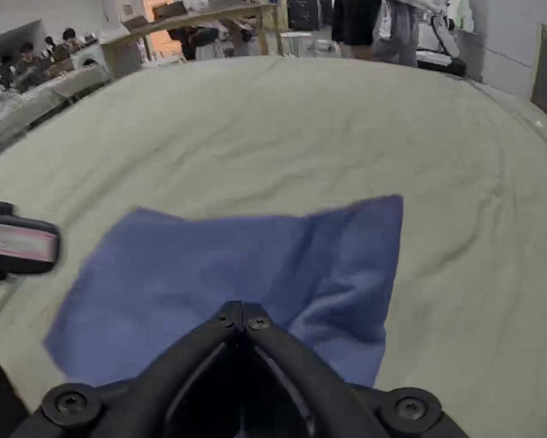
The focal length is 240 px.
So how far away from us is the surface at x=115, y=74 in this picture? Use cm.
181.9
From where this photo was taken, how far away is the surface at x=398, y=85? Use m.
0.548
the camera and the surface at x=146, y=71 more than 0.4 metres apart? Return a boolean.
true
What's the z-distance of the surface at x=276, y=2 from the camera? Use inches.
61.9
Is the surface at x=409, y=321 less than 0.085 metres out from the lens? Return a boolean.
false
